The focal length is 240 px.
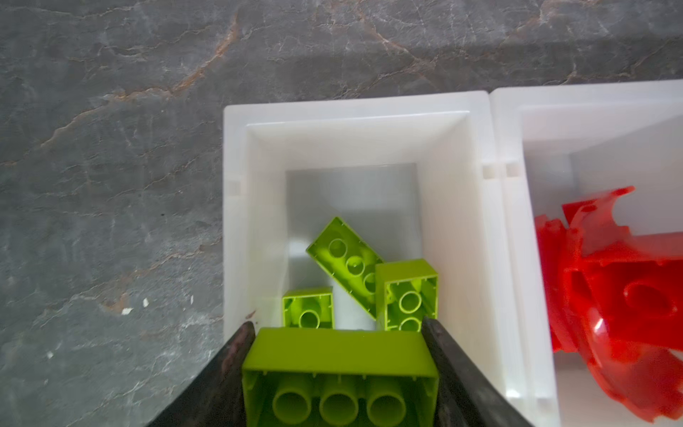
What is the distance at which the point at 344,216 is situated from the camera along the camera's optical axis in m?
0.18

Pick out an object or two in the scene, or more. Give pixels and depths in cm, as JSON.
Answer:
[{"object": "green brick", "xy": [338, 354], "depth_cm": 7.2}]

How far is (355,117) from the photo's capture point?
4.22 inches

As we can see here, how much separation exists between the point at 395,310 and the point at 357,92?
151 mm

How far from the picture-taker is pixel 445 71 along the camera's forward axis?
194 mm

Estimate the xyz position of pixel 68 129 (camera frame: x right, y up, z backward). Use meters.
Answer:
(-0.215, 0.053, -0.187)

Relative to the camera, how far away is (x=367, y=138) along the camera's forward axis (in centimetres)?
12.8

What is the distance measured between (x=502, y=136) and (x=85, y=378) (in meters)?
0.29

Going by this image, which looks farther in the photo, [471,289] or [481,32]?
[481,32]

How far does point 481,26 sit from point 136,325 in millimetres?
344

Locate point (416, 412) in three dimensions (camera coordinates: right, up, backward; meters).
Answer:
(0.022, -0.059, -0.071)

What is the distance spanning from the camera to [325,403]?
6.9 cm

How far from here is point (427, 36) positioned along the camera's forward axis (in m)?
0.20

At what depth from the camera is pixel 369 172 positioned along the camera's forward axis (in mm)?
181

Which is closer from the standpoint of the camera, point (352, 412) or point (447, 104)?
point (352, 412)

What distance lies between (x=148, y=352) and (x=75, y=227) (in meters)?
0.10

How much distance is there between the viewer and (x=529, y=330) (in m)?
0.10

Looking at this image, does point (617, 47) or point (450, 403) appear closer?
point (450, 403)
